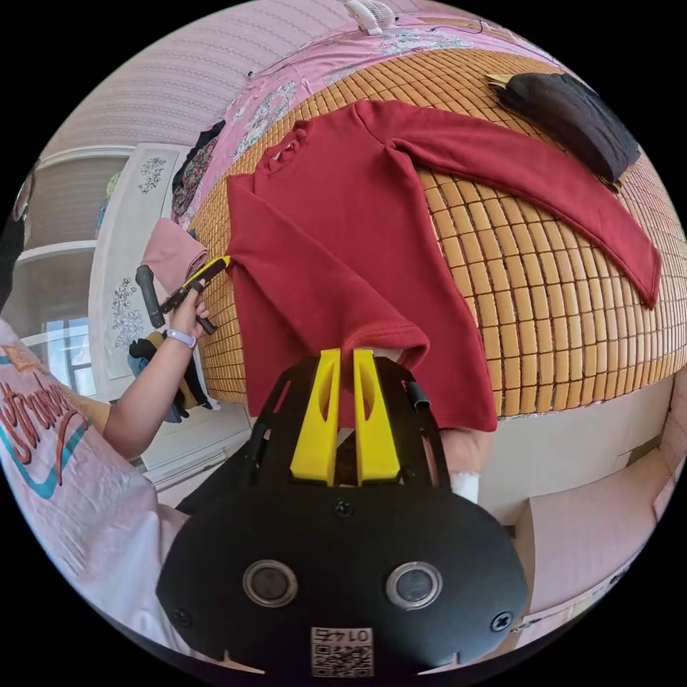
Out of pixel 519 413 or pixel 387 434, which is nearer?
pixel 387 434

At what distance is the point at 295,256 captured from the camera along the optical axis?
12.70 inches

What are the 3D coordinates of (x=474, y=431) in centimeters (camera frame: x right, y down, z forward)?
(17.8, 11.1, 22.9)

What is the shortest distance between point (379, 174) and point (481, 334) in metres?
0.280

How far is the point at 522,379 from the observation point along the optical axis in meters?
0.192

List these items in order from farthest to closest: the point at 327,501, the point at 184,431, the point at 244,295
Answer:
the point at 184,431
the point at 244,295
the point at 327,501

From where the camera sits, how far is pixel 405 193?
0.222m

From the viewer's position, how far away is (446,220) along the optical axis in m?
0.211

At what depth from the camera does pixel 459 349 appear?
219mm

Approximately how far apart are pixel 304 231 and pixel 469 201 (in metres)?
0.270

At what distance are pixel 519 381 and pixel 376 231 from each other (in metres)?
0.281

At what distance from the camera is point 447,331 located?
0.225m

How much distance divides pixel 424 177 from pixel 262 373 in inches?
18.41

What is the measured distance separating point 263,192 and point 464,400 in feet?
1.907

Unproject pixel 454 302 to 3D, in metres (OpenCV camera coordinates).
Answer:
(0.130, -0.057, 0.216)

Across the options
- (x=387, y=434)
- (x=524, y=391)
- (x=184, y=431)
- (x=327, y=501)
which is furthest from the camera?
(x=184, y=431)

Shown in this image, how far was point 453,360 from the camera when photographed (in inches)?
8.83

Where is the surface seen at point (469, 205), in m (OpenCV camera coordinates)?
(0.162, -0.189, 0.191)

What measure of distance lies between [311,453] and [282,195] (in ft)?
1.588

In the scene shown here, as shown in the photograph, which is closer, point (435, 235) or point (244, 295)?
point (435, 235)

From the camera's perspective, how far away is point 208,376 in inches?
25.63

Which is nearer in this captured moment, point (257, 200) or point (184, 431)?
point (257, 200)

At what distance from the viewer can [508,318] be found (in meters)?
0.194
